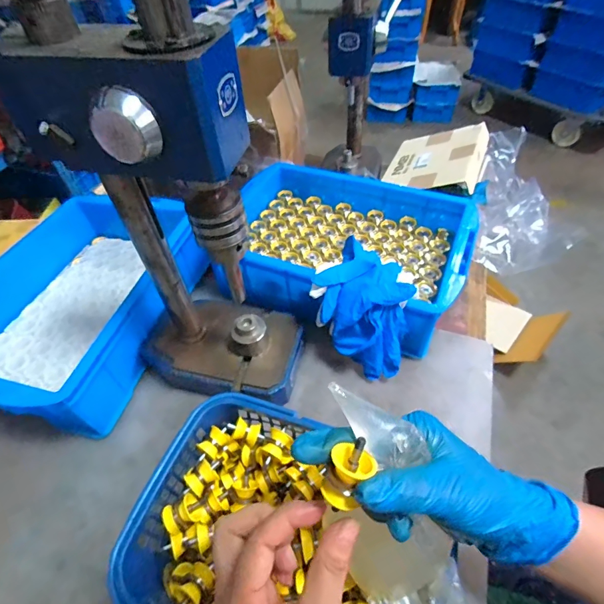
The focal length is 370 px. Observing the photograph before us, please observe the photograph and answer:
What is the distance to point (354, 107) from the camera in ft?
2.313

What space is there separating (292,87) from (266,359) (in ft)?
1.681

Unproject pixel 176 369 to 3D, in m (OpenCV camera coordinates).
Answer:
(-0.157, 0.085, 0.467)

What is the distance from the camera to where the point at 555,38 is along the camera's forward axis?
1.600 metres

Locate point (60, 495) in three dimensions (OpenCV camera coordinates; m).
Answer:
(-0.273, 0.218, 0.420)

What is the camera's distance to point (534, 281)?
1283mm

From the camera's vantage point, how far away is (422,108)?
78.72 inches

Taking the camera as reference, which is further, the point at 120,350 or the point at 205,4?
the point at 205,4

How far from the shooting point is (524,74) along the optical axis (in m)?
1.775

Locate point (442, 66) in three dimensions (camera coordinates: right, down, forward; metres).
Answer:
(0.732, -1.229, 1.946)

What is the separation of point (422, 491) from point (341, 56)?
0.609m

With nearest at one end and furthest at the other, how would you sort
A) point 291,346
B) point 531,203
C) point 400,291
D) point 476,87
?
point 400,291 → point 291,346 → point 531,203 → point 476,87

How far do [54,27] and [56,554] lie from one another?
18.49 inches

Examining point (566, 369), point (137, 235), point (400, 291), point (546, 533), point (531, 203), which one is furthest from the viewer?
point (566, 369)

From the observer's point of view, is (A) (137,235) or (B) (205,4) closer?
(A) (137,235)

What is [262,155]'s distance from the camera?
670mm

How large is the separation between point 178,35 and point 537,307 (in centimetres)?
139.9

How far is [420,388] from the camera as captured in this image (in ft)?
1.581

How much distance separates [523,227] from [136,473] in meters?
0.724

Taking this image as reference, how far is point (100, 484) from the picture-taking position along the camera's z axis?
0.425 m

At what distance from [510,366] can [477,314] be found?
655 millimetres

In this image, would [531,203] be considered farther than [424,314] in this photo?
Yes

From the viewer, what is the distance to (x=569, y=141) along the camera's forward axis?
1828 millimetres
